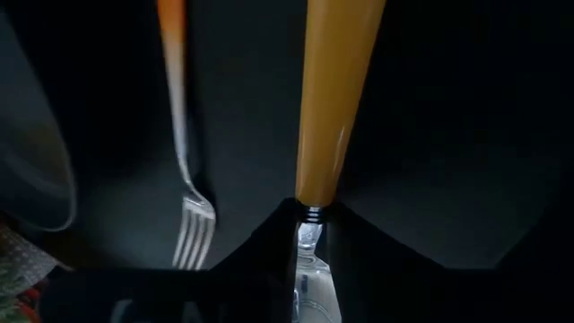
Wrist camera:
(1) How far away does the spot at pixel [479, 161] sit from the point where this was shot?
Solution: roughly 9.2 cm
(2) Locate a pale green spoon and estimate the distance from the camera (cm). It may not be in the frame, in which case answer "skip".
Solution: skip
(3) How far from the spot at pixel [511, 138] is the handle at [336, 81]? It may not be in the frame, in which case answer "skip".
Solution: roughly 5.6 cm
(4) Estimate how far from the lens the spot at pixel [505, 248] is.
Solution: roughly 10.3 cm
